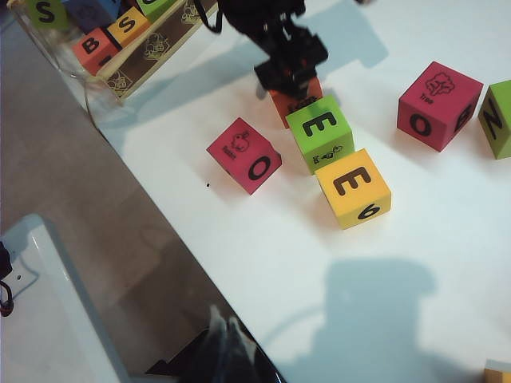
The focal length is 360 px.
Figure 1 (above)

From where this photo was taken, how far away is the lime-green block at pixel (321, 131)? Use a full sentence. The lime-green block at pixel (321, 131) lies at roughly 35.0 centimeters from the camera.
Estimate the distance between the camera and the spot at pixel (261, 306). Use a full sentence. Measured from the camera, the spot at pixel (261, 306) is 35.5 centimeters away.
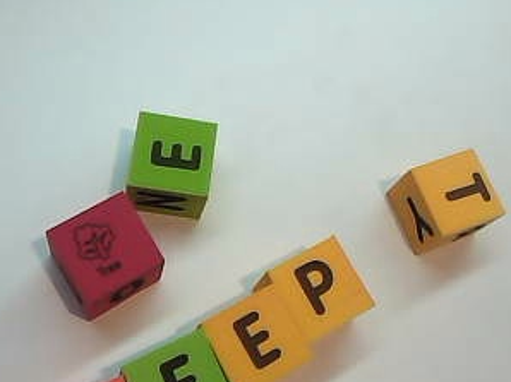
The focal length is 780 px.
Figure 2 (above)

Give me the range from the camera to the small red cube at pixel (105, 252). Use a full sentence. The z-distance from the camera to the small red cube at pixel (105, 252) is 46.3 centimeters.
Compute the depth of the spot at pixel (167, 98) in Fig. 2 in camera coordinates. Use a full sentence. The spot at pixel (167, 98) in Fig. 2 has a depth from the camera of 55.6 centimeters.
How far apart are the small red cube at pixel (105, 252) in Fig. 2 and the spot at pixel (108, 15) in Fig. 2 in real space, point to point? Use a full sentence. The segment joining the small red cube at pixel (105, 252) in Fig. 2 and the spot at pixel (108, 15) in Fig. 2 has a length of 19.8 centimeters.
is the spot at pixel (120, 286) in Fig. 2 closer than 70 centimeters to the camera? Yes
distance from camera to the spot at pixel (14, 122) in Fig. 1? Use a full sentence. The spot at pixel (14, 122) in Fig. 1 has a depth from the camera of 180.5 centimeters.
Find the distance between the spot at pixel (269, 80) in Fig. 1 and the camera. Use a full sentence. The distance between the lens and the spot at pixel (269, 80) in Fig. 1 is 31.1 centimeters.
